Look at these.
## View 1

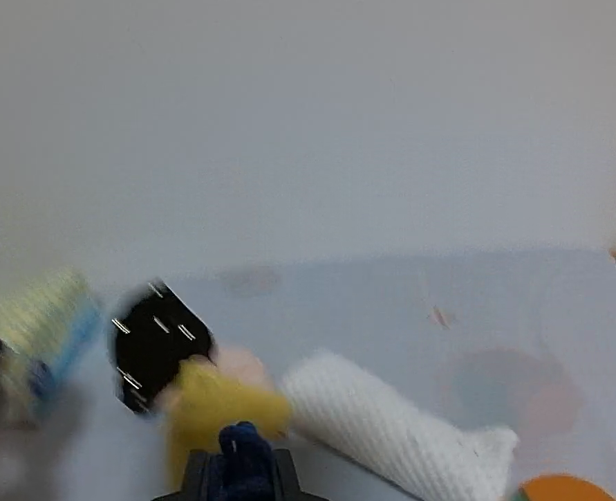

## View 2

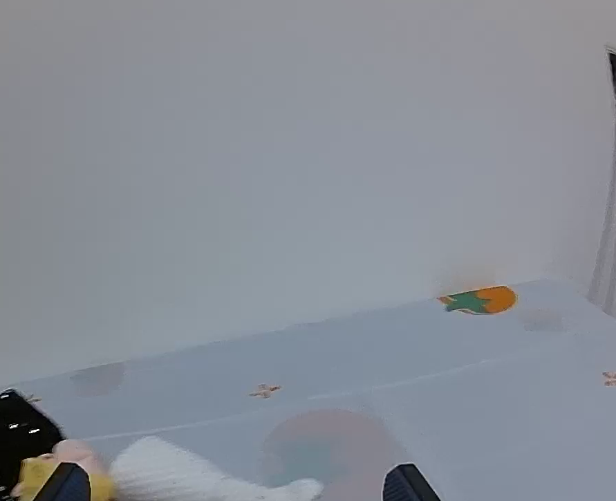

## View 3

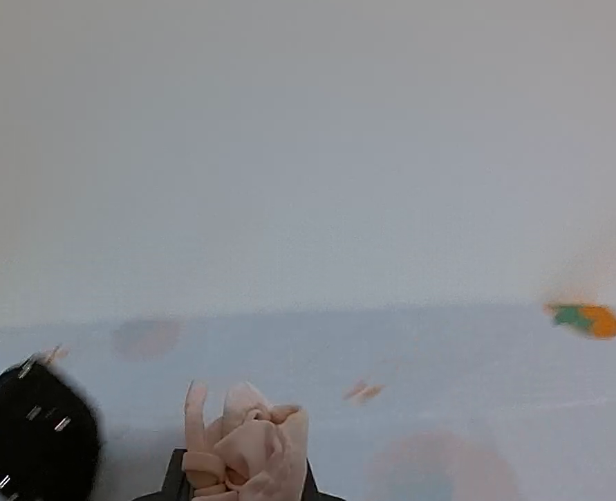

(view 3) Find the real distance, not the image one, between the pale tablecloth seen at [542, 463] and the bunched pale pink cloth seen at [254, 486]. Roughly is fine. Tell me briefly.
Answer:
approx 7 inches
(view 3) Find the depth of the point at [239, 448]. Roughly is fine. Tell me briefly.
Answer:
4 inches, roughly.
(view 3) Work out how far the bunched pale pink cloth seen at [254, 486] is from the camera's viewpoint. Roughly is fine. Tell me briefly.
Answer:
Roughly 3 inches.
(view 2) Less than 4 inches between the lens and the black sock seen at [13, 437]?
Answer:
Nope.
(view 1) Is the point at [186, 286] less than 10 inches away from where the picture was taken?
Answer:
Nope.
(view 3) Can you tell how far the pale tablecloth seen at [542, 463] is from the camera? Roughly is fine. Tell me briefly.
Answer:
7 inches.
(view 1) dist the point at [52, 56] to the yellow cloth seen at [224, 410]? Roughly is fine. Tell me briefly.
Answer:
approx 13 inches
